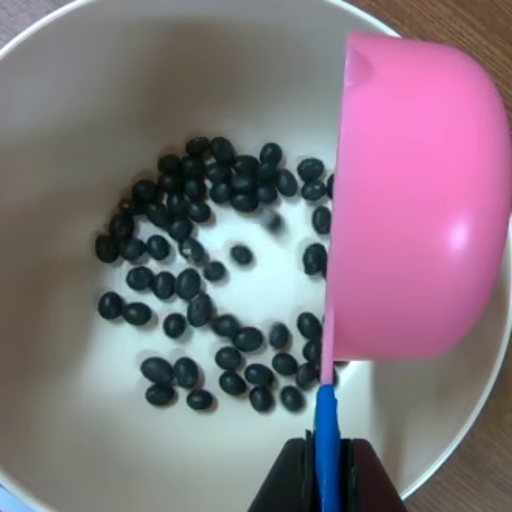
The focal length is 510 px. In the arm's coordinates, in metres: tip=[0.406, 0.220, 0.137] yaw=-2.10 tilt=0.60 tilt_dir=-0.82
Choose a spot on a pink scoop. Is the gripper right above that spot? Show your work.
Pink scoop: pixel (420, 218)
Where the gripper would land: (278, 407)
Offset right in the picture ≈ 0.011 m
Offset up in the picture ≈ 0.042 m
Picture right, in the arm's axes = (cos(yaw), sin(yaw)) = (cos(-2.10), sin(-2.10)) = (-0.505, -0.863)
Picture up, in the arm's axes = (-sin(yaw), cos(yaw)) = (0.863, -0.505)
Move = offset right × picture right + offset up × picture up = 0.011 × (-0.505, -0.863) + 0.042 × (0.863, -0.505) = (0.031, -0.031) m
Goal = tip + move = (0.406, 0.220) + (0.031, -0.031) = (0.437, 0.189) m
Length of the move = √(0.031² + (-0.031)²) = 0.044 m
Lined up (within 0.02 m)? 0.044 ≥ 0.02, so no
